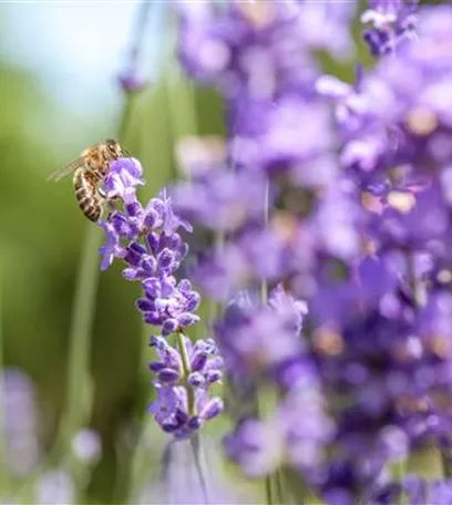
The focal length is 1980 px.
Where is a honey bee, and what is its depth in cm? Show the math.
Location: (91, 175)
Endpoints: (80, 207), (108, 140)
Apparent size = √((108 - 80)² + (207 - 140)²) = 73 px
Physical size ≈ 1.1 cm
Distance = focal length · physical size / apparent size = 1980 · 1.1 / 73 = 29.8 cm
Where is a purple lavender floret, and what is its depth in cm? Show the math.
Location: (161, 298)
Endpoints: (121, 158), (198, 426)
Apparent size = √((198 - 121)² + (426 - 158)²) = 279 px
Physical size ≈ 3.2 cm
Distance = focal length · physical size / apparent size = 1980 · 3.2 / 279 = 22.7 cm
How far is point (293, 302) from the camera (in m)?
0.211
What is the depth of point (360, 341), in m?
0.192
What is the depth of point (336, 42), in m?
0.215
